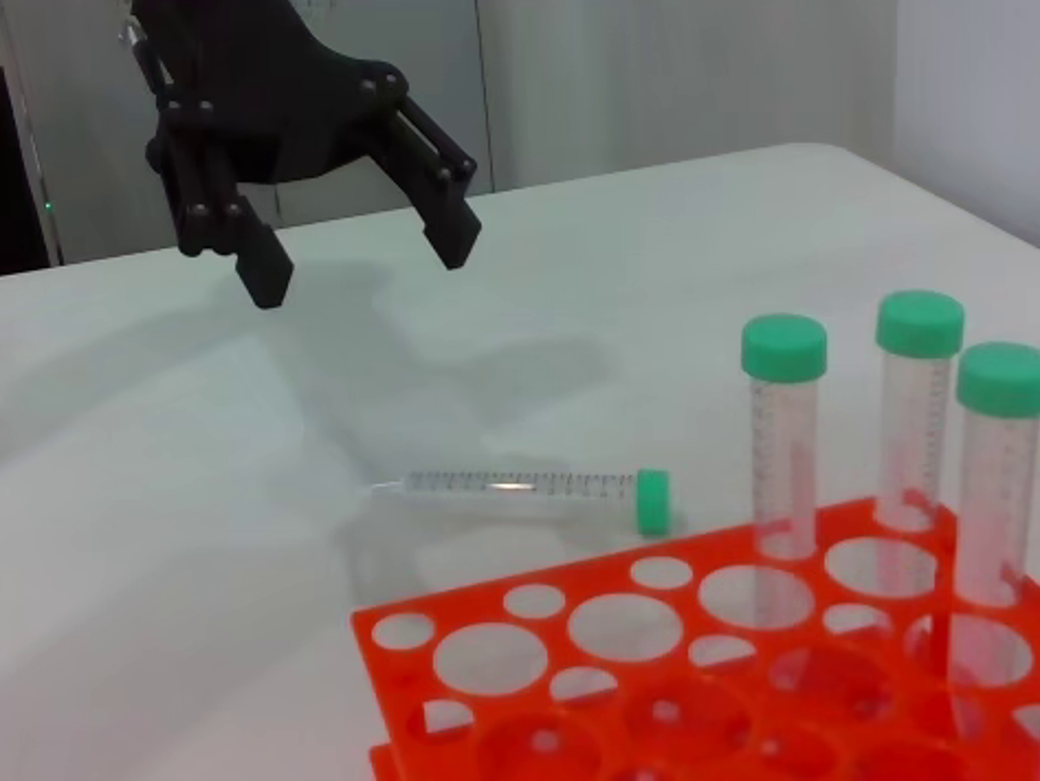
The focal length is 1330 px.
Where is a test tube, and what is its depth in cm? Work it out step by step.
Pixel: (783, 346)
Opposite edges: (784, 315), (784, 559)
Apparent size = 559 - 315 = 244 px
Physical size: about 6.8 cm
Distance from the camera = focal length * physical size / apparent size = 1330 * 6.8 / 244 = 37.1 cm
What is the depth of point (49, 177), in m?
1.93
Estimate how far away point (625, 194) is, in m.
0.84
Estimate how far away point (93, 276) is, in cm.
78.3
